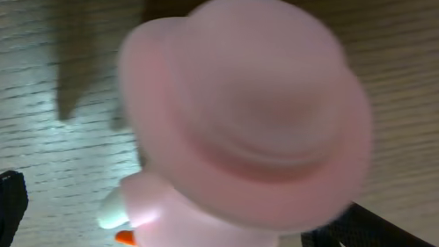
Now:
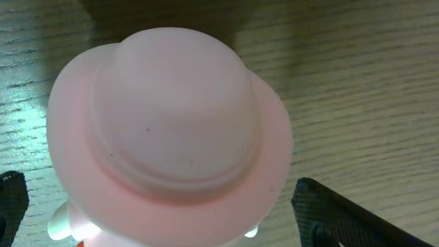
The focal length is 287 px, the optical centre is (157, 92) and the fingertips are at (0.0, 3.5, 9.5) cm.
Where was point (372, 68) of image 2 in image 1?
[437, 45]
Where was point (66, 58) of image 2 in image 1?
[108, 34]
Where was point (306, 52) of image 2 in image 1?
[365, 27]
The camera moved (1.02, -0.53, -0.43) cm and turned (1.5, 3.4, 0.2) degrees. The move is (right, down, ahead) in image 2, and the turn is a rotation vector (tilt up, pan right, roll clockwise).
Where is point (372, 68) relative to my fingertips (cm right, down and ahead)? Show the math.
Match in image 1: (437, 45)
Lens distortion: small
Corrected for the turn = (437, 45) rotated by (-1.5, -3.4, -0.2) degrees = (404, 54)
Shift in x = 404 - 372 = 32 px
Pixels from centre = 404 - 157 = 247 px
Depth = (focal length * move right - pixels from centre * move ahead) / shift = (287 * 1.02 - 247 * (-0.43)) / 32 = (292.74 - (-106.21)) / 32 = 398.95 / 32 = 12.5 cm
Right of the camera = (x - centre x) * depth / focal length = (372 - 157) * 12.5 / 287 = 9.4 cm
Down from the camera = (y - centre y) * depth / focal length = (68 - 92) * 12.5 / 287 = -1.0 cm
From the fingertips = (right, down, depth) - fingertips = (9.4, -1.0, 12.5) - (0.0, 3.5, 9.5) = (9.4, -4.5, 3.0) cm
If I closed now, would that point be between the fingertips? no
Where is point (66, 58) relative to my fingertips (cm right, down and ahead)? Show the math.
Match in image 1: (108, 34)
Lens distortion: small
Corrected for the turn = (108, 34) rotated by (-1.5, -3.4, -0.2) degrees = (90, 41)
Shift in x = 90 - 66 = 24 px
Pixels from centre = 90 - 157 = -67 px
Depth = (focal length * move right - pixels from centre * move ahead) / shift = (287 * 1.02 - (-67) * (-0.43)) / 24 = (292.74 - 28.81) / 24 = 263.93 / 24 = 11.0 cm
Right of the camera = (x - centre x) * depth / focal length = (66 - 157) * 11.0 / 287 = -3.5 cm
Down from the camera = (y - centre y) * depth / focal length = (58 - 92) * 11.0 / 287 = -1.3 cm
From the fingertips = (right, down, depth) - fingertips = (-3.5, -1.3, 11.0) - (0.0, 3.5, 9.5) = (-3.5, -4.8, 1.5) cm
If I closed now, would that point be between the fingertips? no
